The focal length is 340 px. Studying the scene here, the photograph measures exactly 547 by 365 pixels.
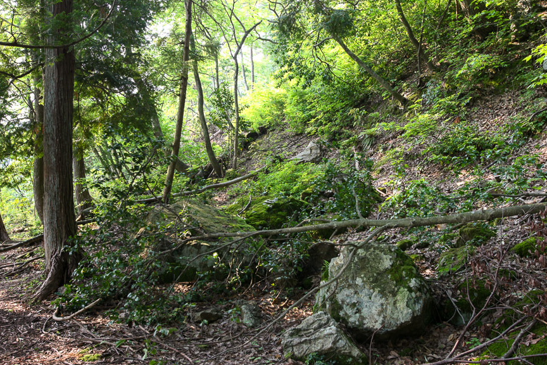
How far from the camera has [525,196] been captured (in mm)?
4015

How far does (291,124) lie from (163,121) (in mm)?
7076

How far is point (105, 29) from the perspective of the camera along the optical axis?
712 cm

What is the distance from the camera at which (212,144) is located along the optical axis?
667 inches

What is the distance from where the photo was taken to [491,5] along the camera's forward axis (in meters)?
9.37

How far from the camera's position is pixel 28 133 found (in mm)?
7116

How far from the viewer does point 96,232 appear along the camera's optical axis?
5.20 m

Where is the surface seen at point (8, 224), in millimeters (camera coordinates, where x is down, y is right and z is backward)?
(2213, -14099, -18318)

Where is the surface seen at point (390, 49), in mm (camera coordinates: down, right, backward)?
(-4848, 4275, -12357)

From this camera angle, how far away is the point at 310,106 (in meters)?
14.1

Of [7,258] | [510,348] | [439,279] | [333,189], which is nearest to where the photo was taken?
[510,348]

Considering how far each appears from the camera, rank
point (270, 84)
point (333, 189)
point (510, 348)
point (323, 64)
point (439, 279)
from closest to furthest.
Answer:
point (510, 348)
point (439, 279)
point (333, 189)
point (323, 64)
point (270, 84)

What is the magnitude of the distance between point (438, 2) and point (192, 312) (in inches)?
450

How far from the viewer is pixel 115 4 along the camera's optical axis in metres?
6.26

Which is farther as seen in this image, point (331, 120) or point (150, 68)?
point (331, 120)

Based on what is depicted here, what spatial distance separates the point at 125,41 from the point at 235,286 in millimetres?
5939

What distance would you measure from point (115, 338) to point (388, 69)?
11851 millimetres

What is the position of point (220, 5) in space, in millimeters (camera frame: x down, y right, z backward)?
(-8553, -2552, -16478)

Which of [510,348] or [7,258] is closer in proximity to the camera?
[510,348]

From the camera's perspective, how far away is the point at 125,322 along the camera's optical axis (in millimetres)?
4642

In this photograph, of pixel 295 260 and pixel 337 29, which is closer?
pixel 295 260

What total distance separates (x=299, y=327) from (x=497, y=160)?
151 inches

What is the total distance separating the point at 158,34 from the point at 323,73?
5.50m
